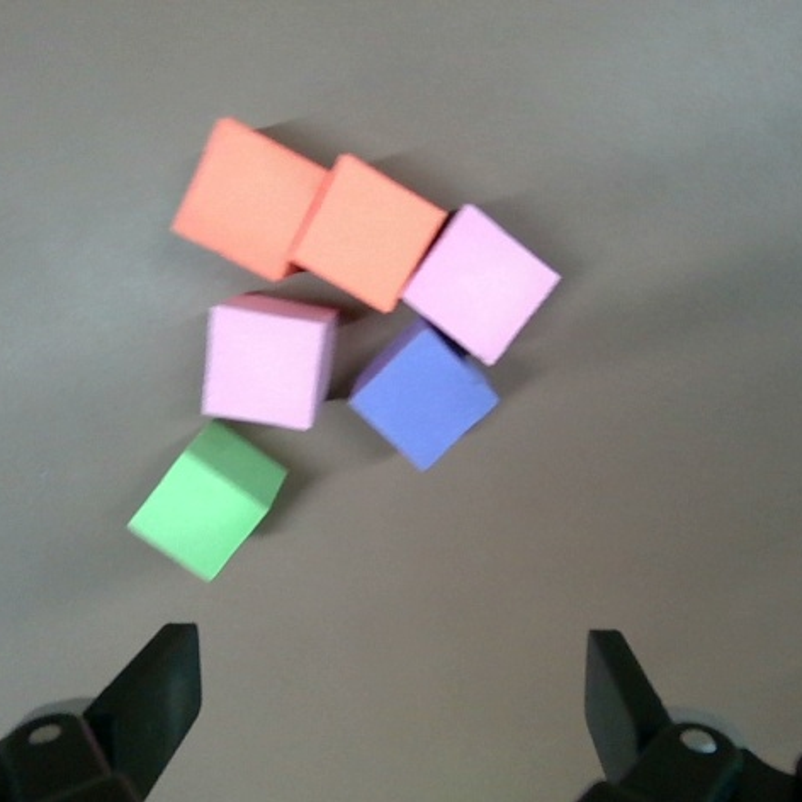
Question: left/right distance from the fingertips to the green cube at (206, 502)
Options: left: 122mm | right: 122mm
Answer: left: 122mm

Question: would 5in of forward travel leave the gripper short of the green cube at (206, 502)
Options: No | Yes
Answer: Yes

